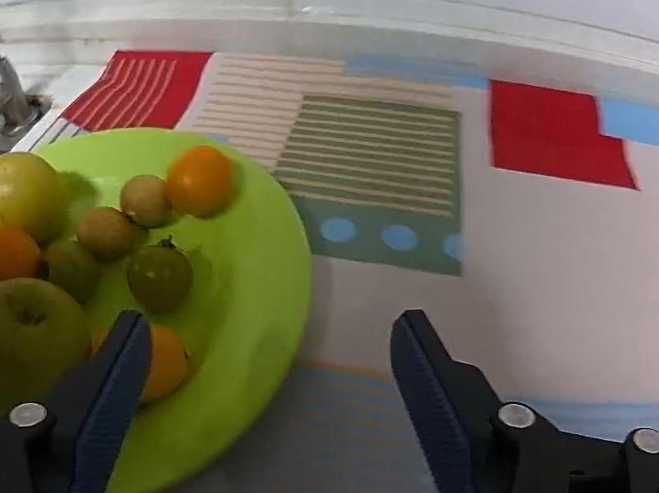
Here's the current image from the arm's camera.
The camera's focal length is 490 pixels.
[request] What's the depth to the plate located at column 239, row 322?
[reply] 19.6 centimeters from the camera.
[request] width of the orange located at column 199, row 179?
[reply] About 3.4 centimeters across.
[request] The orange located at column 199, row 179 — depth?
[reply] Somewhere near 23.8 centimeters.
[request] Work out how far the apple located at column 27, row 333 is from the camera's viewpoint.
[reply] Maybe 15.2 centimeters.
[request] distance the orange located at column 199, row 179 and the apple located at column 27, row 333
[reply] approx 11.5 centimeters
